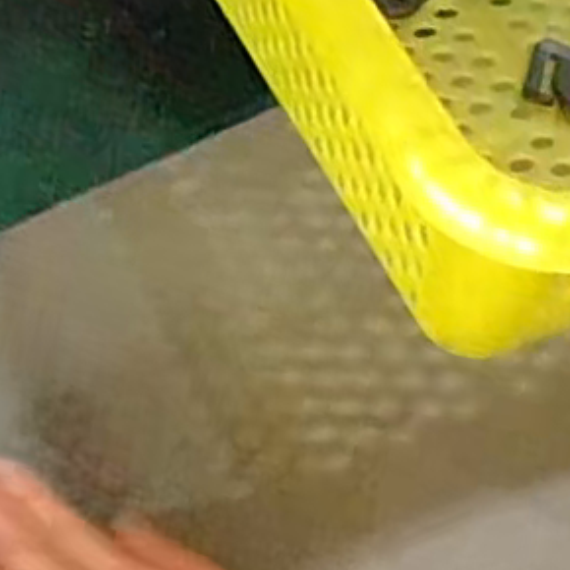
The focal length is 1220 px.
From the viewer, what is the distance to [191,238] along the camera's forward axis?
46.2 cm

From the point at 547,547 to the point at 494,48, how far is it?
16.9 cm

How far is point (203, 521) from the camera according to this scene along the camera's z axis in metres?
0.403

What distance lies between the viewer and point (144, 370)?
1.433 feet

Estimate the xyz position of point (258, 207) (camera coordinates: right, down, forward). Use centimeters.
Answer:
(-1.0, -2.9, 46.8)

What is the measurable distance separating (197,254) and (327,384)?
7.0 cm

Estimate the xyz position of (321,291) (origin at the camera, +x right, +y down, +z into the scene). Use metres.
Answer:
(0.014, 0.003, 0.457)

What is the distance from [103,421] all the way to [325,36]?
181 mm

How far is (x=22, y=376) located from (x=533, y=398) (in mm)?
183

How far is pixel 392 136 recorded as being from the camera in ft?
0.918

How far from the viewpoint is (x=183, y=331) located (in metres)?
0.445

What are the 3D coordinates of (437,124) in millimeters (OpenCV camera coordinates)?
(34, -35, 274)

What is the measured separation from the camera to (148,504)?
0.408 meters

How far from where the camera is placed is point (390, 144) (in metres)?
0.281

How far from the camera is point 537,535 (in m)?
0.402

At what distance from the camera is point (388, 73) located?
284mm

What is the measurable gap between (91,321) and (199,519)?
3.43 inches
